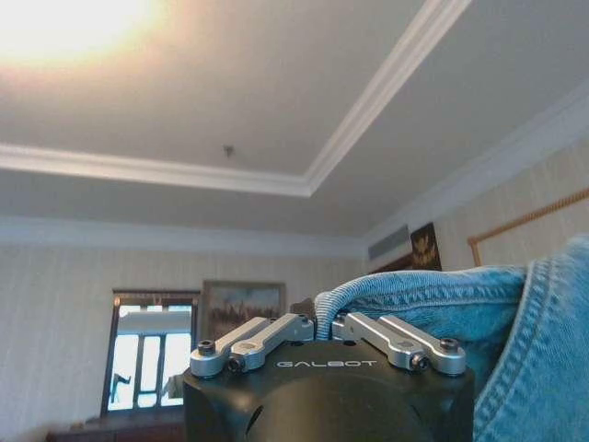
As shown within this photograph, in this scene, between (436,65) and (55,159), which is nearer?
(436,65)

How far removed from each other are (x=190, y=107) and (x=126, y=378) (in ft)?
7.53

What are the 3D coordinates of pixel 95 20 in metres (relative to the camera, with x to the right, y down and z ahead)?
(-0.813, -0.833, 1.458)

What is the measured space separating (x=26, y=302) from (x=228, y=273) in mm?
1645

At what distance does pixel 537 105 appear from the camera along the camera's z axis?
6.658 ft

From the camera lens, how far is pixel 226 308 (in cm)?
341.4

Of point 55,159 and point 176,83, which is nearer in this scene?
point 176,83

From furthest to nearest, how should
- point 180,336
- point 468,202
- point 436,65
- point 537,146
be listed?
point 180,336
point 468,202
point 537,146
point 436,65

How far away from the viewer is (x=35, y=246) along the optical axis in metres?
3.05

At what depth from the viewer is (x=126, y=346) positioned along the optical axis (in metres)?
3.04

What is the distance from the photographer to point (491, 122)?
7.085 ft

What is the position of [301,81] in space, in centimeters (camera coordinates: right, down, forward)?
(3.0, -75.7, 189.4)

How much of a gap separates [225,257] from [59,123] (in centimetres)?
185.2

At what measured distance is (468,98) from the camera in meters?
1.93

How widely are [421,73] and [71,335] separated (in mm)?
3142

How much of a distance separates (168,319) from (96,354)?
0.61 metres

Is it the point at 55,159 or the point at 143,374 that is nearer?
the point at 55,159

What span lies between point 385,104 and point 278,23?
0.70 meters

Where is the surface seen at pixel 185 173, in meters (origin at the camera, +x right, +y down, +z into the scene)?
(-0.796, -0.379, 2.615)

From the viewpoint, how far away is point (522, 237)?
226.2 centimetres

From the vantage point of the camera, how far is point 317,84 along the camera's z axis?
1931mm

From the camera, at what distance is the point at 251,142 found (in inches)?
94.15

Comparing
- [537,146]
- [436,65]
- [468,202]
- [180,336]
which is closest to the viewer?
[436,65]
